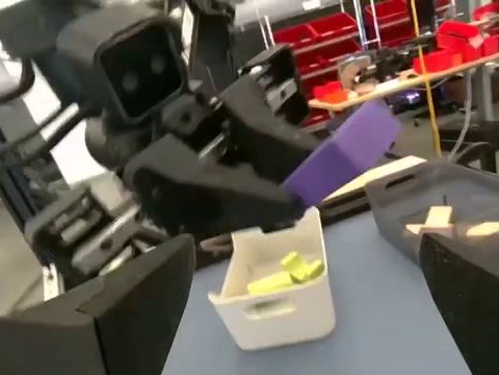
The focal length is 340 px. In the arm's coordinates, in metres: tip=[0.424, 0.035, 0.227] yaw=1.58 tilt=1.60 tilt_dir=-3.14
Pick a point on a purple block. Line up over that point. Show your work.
Purple block: at (349, 152)
Spot straight below the gripper: below the image
Offset right in the image ~ 0.022 m
Offset up in the image ~ 0.003 m
Image right, in the arm's axes = (cos(yaw), sin(yaw)) = (cos(1.58), sin(1.58)) = (-0.009, 1.000)
Image up, in the arm's axes = (-sin(yaw), cos(yaw)) = (-1.000, -0.009)
Move = offset right * image right + offset up * image up = 0.022 * (-0.009, 1.000) + 0.003 * (-1.000, -0.009) = (-0.003, 0.022) m
Target = tip + move = (0.424, 0.035) + (-0.003, 0.022) = (0.421, 0.057) m
Distance to move = sqrt((-0.003)**2 + 0.022**2) = 0.022 m
Lined up before the move (within 0.02 m)? 0.022 >= 0.02, so no
